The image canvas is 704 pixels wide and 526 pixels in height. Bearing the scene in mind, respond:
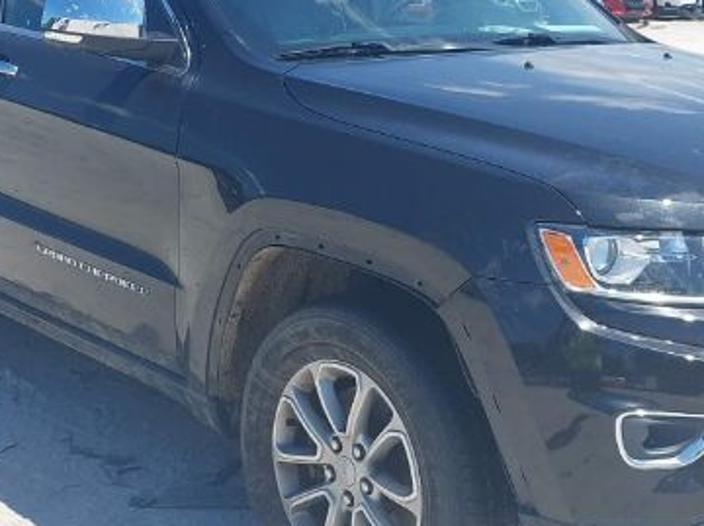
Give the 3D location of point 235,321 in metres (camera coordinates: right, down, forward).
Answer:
(-0.32, 0.16, 3.74)

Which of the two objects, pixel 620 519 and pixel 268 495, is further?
pixel 268 495

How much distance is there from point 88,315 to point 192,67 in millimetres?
934

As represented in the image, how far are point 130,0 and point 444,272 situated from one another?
1324 millimetres

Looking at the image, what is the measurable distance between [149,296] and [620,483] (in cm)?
159

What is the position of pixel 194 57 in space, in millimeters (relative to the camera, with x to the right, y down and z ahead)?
(-443, -577, 3798)

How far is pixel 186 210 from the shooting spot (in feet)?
12.4

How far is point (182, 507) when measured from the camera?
4315 millimetres

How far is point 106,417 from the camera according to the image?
16.6ft

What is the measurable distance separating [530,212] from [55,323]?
202 cm

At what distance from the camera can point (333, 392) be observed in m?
3.47

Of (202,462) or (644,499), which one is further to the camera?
(202,462)

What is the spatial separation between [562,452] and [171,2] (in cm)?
179

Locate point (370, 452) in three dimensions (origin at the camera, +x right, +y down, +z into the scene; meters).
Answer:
(0.05, 0.47, 3.37)

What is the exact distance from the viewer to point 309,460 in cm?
354

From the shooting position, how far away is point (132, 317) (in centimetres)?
407

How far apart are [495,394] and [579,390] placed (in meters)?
0.21

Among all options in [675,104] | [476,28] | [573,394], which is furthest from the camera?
[476,28]

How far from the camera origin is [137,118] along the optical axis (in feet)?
12.9

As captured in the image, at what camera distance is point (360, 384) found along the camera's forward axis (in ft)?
11.0

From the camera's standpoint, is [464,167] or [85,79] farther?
[85,79]

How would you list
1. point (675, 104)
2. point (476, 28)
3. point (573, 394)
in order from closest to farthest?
1. point (573, 394)
2. point (675, 104)
3. point (476, 28)

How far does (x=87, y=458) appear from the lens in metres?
4.69
